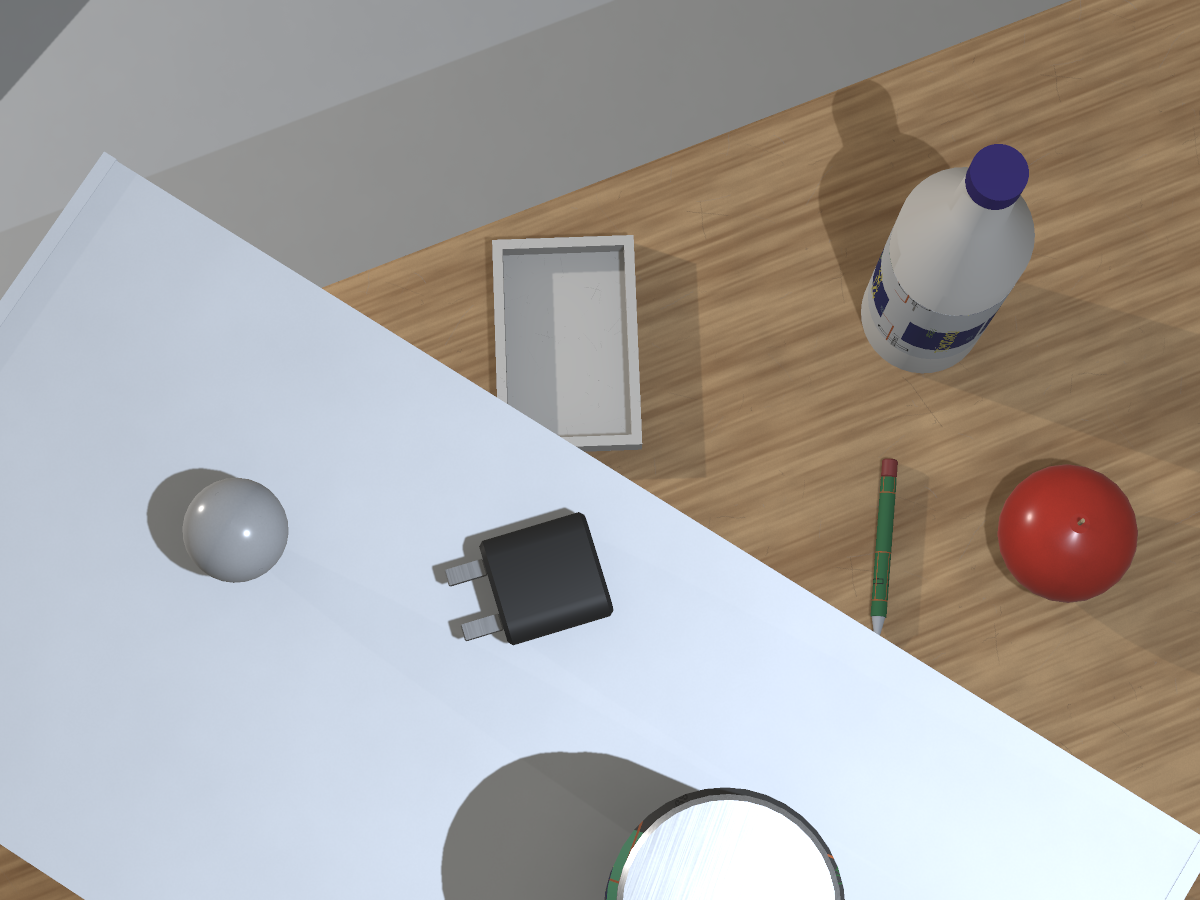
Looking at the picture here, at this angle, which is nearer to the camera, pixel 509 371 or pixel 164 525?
pixel 164 525

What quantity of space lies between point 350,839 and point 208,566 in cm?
11.7

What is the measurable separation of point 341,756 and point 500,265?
64.4cm

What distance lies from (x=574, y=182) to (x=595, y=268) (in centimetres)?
95.5

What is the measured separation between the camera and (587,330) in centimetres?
158.3

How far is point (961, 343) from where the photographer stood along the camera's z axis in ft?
4.962

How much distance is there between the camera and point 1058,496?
149.5cm

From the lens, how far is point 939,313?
143.6 cm

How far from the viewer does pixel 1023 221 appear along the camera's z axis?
54.46 inches

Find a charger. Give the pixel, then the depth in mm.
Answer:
(538,580), 969 mm

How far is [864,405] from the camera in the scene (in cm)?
157.8

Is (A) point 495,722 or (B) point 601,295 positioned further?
(B) point 601,295

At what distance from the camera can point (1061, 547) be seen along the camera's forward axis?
1.488 metres

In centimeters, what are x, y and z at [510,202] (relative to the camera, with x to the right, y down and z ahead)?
(-8.9, -24.5, 252.9)

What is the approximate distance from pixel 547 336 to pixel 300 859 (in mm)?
660

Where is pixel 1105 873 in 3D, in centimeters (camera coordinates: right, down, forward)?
(19.2, 16.1, 96.8)

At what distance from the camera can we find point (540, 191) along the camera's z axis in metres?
2.531

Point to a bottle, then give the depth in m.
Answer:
(950, 262), 1.377 m

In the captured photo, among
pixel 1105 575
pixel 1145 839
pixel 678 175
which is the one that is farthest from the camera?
pixel 678 175
